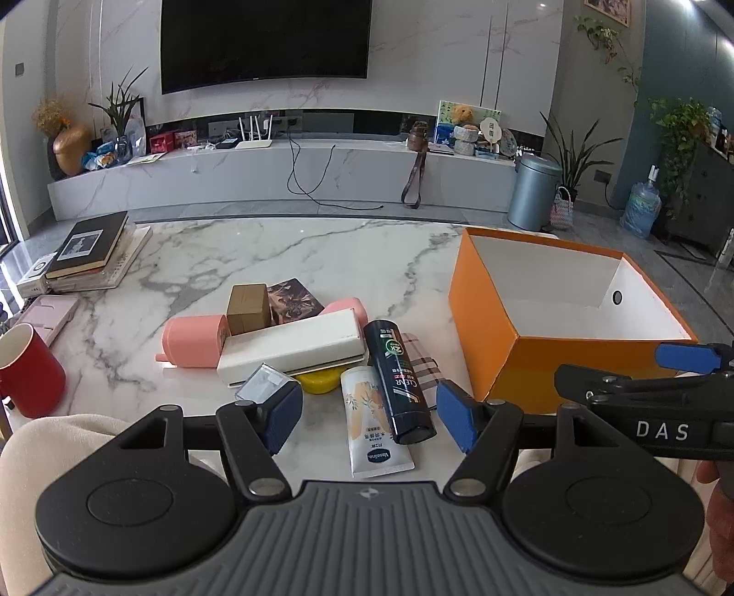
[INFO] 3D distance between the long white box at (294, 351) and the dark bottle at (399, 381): 108 mm
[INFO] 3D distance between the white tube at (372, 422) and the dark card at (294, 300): 201 mm
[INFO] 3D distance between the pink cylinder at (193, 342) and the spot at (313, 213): 1469 mm
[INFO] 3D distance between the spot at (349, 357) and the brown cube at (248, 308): 129 mm
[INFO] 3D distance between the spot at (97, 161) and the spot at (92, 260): 1895 mm
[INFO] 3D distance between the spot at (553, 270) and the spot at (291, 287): 391 mm
